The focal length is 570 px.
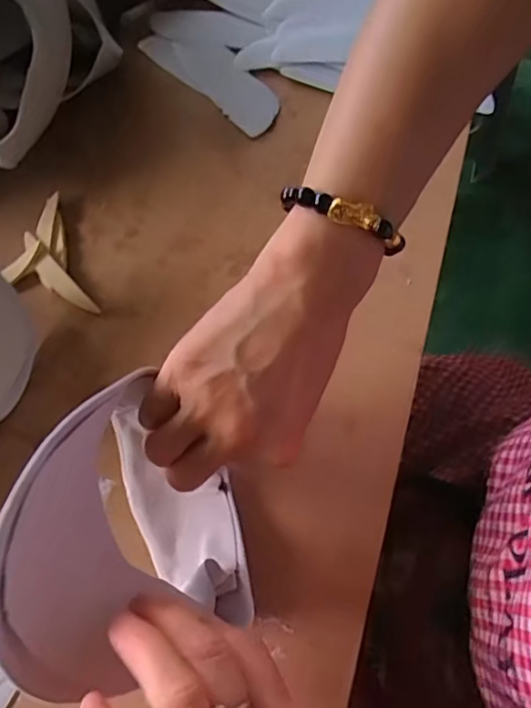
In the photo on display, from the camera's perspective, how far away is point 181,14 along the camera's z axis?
1.644ft

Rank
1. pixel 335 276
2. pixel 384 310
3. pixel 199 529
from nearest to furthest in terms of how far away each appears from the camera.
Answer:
pixel 335 276 → pixel 199 529 → pixel 384 310

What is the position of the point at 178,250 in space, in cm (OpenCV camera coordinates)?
(-6.1, -7.4, 39.9)

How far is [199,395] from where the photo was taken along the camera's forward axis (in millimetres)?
241

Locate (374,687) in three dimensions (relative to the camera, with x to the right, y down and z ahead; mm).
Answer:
(81, 246, 425)

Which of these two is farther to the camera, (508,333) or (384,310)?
(508,333)

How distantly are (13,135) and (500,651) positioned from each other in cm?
40.3

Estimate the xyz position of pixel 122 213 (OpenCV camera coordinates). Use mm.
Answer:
(-105, -103, 412)

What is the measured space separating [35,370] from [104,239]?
10.8cm

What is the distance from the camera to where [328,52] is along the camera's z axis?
47.0cm

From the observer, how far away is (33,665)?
0.198 metres

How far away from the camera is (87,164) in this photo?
430 mm

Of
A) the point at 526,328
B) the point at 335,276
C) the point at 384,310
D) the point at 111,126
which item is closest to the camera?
the point at 335,276

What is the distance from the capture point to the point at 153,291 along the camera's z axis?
0.382m

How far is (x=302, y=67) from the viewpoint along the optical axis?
46.3 cm

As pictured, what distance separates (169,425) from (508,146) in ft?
4.286

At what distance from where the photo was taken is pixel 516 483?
0.294 metres

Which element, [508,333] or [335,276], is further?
[508,333]

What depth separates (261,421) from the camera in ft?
0.795

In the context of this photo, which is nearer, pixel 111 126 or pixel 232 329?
pixel 232 329

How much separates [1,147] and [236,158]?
0.546 ft

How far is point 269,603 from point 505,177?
135.8 cm

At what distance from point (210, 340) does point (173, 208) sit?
199 mm
